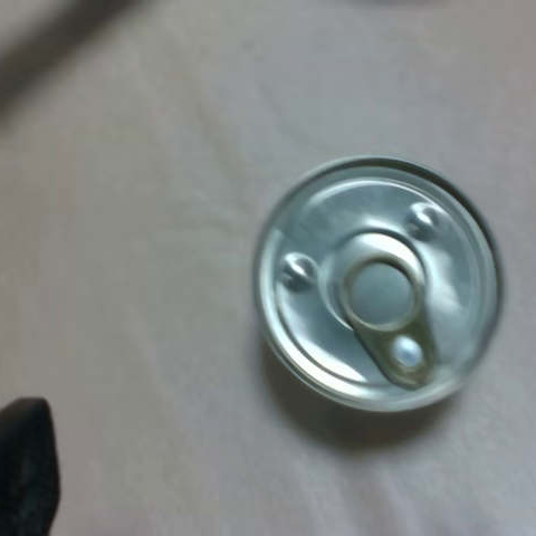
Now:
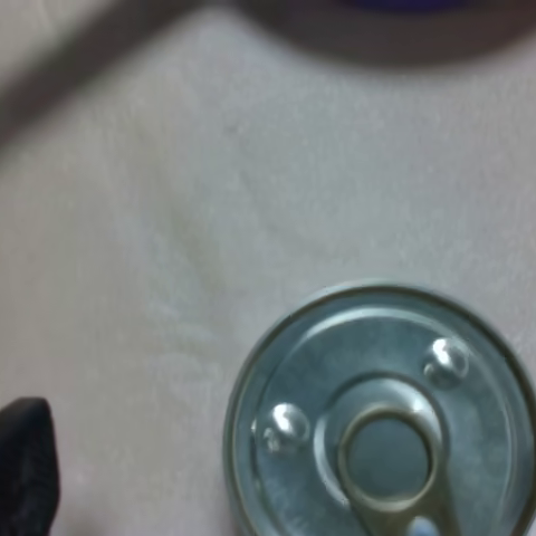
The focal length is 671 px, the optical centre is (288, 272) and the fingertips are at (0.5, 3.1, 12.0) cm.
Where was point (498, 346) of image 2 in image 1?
[468, 209]
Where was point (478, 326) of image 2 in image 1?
[451, 192]
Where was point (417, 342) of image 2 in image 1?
[402, 204]
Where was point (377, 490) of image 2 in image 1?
[371, 316]
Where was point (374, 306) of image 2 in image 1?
[368, 177]
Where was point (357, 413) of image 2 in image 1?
[355, 260]
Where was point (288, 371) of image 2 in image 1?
[300, 228]
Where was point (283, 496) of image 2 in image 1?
[298, 320]
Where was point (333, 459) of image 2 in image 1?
[336, 294]
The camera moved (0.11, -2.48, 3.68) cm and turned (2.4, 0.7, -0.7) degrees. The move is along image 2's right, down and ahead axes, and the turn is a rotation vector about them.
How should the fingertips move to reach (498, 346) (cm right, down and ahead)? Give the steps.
Same point in image 1: (468, 209)
Lens distortion: small
With the camera's turn undone = (468, 209) rotated by (-2.4, -0.7, 0.7) degrees = (459, 240)
Disparity in y = 240 - 346 = -106 px
Pixels from centre = 240 - 272 = -32 px
Depth = (focal length * move down - pixels from centre * move ahead) / disparity = (671 * (-2.48) - (-32) * 3.68) / (-106) = (-1664.08 - (-117.76)) / (-106) = -1546.32 / (-106) = 14.6 cm
Right of the camera = (x - centre x) * depth / focal length = (498 - 288) * 14.6 / 671 = 4.6 cm
Down from the camera = (y - centre y) * depth / focal length = (346 - 272) * 14.6 / 671 = 1.6 cm
From the fingertips = (right, down, depth) - fingertips = (4.6, 1.6, 14.6) - (0.5, 3.1, 12.0) = (4.1, -1.5, 2.6) cm
Would closing now pinch that exact spot? no
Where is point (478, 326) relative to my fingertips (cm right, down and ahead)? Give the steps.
Same point in image 1: (451, 192)
Lens distortion: small
With the camera's turn undone = (451, 192) rotated by (-2.4, -0.7, 0.7) degrees = (442, 222)
Disparity in y = 222 - 326 = -104 px
Pixels from centre = 222 - 272 = -50 px
Depth = (focal length * move down - pixels from centre * move ahead) / disparity = (671 * (-2.48) - (-50) * 3.68) / (-104) = (-1664.08 - (-184)) / (-104) = -1480.08 / (-104) = 14.2 cm
Right of the camera = (x - centre x) * depth / focal length = (478 - 288) * 14.2 / 671 = 4.0 cm
Down from the camera = (y - centre y) * depth / focal length = (326 - 272) * 14.2 / 671 = 1.1 cm
From the fingertips = (right, down, depth) - fingertips = (4.0, 1.1, 14.2) - (0.5, 3.1, 12.0) = (3.5, -2.0, 2.2) cm
Would closing now pinch that exact spot? no
